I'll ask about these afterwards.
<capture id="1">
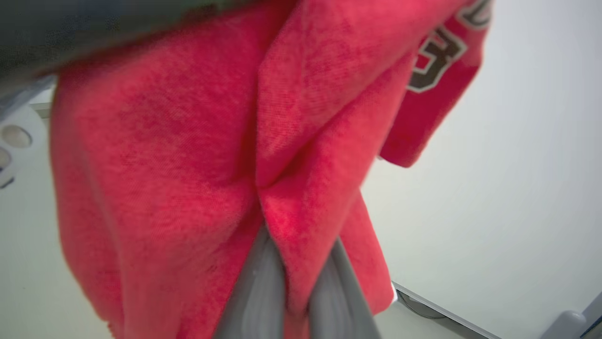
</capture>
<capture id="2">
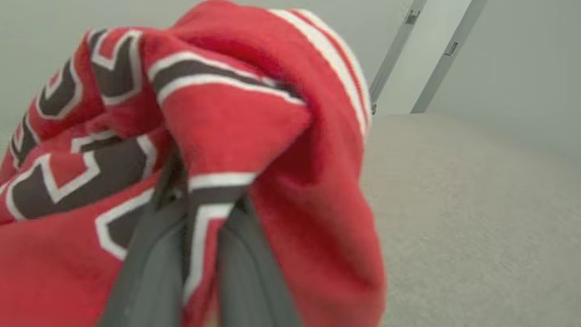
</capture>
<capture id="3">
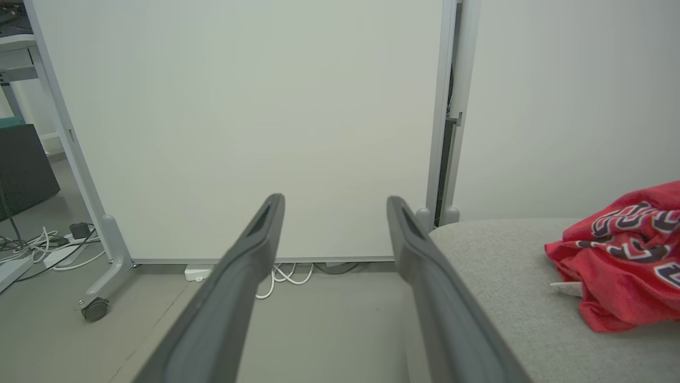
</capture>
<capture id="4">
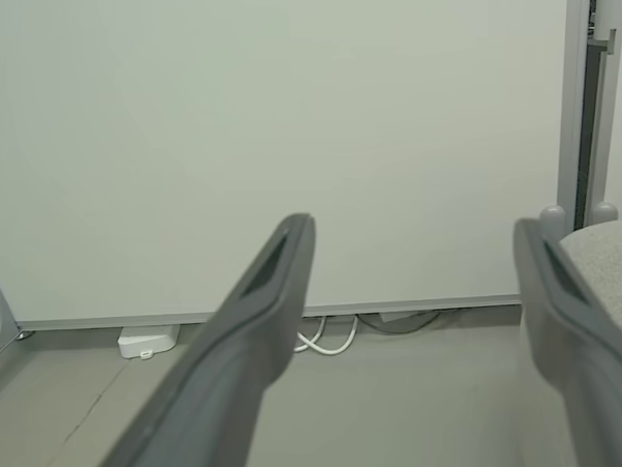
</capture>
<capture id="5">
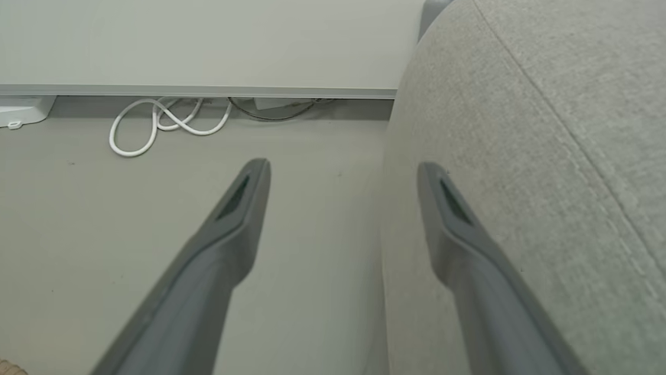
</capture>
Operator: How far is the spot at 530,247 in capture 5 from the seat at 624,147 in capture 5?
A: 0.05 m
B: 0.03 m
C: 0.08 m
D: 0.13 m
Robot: A
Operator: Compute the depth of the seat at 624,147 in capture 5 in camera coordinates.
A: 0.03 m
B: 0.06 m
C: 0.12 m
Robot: C
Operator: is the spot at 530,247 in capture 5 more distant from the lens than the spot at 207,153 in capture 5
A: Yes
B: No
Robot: B
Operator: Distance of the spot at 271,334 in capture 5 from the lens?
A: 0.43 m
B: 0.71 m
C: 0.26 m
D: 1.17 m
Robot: A
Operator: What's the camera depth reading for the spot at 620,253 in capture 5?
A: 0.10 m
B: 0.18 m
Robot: A
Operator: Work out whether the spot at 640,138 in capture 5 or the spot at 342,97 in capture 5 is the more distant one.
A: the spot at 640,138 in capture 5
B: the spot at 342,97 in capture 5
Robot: B
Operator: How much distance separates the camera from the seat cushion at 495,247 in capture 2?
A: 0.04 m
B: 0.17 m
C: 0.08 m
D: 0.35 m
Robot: D
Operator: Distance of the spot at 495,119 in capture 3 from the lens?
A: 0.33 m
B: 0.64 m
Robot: B
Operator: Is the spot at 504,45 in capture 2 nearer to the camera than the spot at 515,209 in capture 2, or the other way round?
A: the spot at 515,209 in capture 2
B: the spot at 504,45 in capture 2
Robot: A
